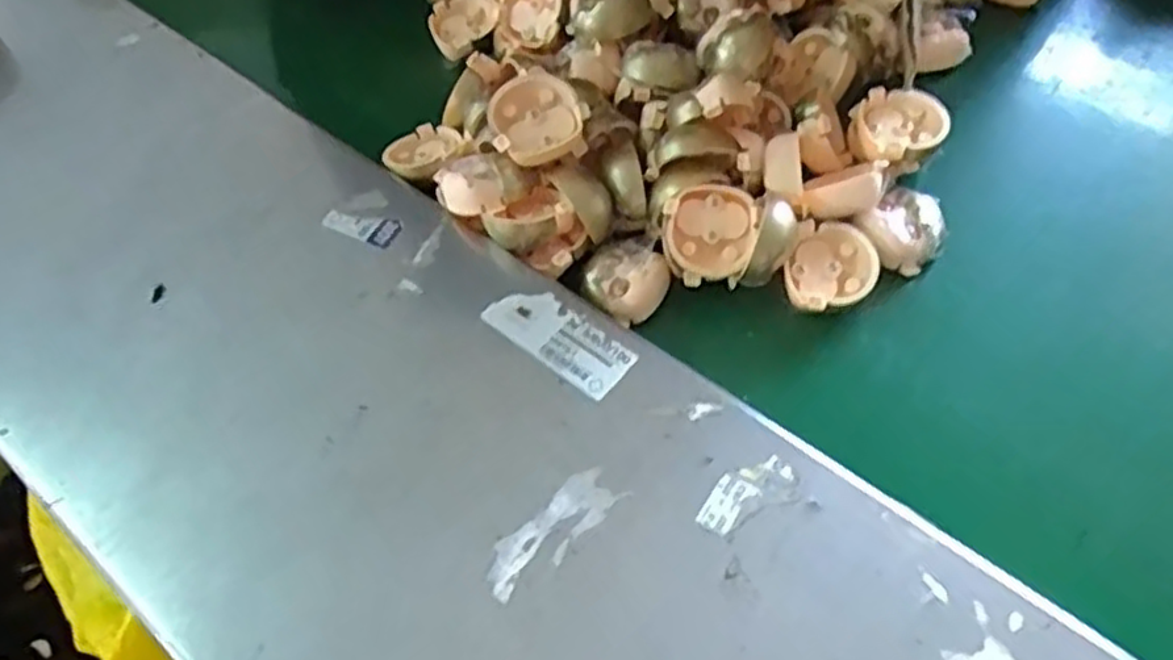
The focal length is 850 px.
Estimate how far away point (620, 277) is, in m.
0.449
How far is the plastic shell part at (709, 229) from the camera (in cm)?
45.3
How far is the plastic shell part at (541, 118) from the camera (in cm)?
46.1
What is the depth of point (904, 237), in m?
0.450
